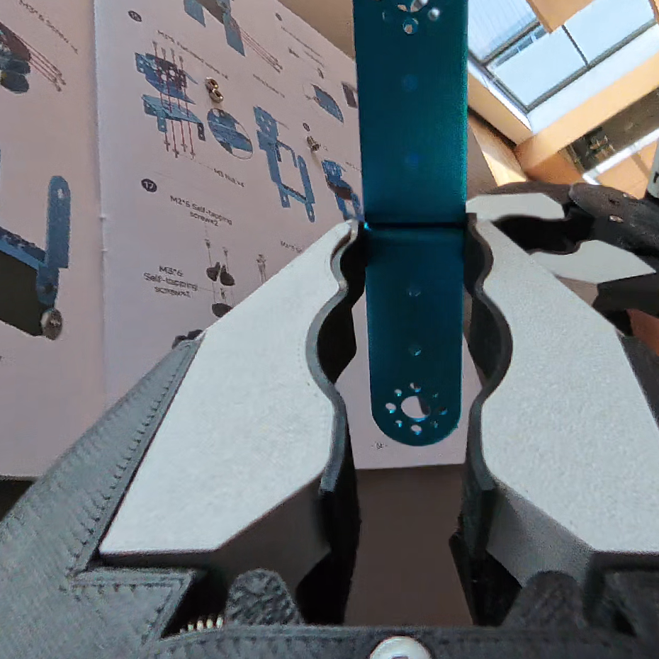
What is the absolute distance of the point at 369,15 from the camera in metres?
0.118

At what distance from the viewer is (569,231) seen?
0.250 metres

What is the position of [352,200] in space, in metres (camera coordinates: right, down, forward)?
(0.015, -0.071, 0.302)

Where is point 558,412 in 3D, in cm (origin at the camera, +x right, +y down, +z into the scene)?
(3.3, 1.1, 7.8)

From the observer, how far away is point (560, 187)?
0.876ft

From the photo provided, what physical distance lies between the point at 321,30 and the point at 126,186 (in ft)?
0.811

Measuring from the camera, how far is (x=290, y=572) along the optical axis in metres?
0.077

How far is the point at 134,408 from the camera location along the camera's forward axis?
8.9cm

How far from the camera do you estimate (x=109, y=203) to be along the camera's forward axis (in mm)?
183

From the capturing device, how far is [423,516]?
0.228m

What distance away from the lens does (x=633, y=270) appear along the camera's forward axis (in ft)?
0.688

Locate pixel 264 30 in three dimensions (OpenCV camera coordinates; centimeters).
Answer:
(-3.4, -16.9, 31.3)

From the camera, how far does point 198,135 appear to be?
9.02 inches
